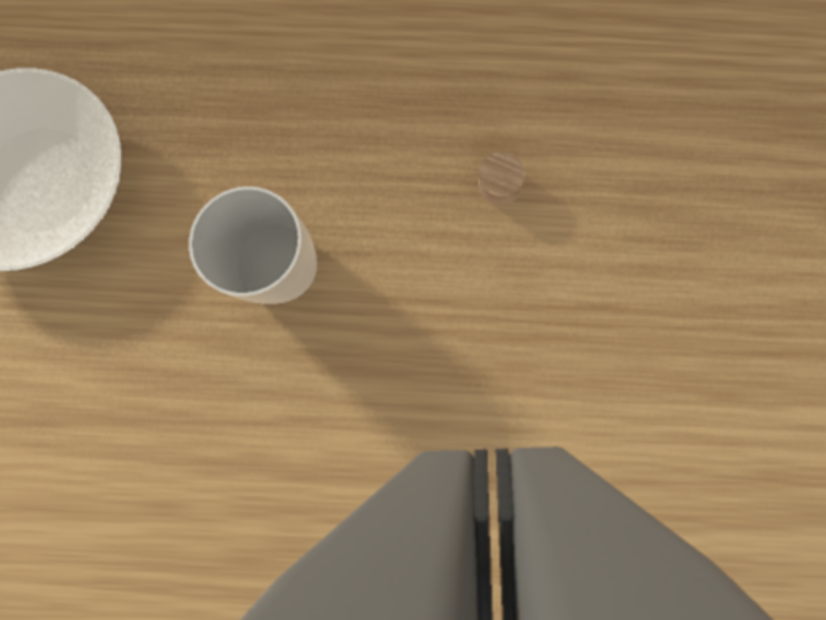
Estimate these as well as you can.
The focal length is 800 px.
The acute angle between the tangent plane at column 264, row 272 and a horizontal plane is 0°.
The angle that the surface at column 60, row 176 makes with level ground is 0°.
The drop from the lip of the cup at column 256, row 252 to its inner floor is 6 cm.
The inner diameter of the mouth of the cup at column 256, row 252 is 5 cm.
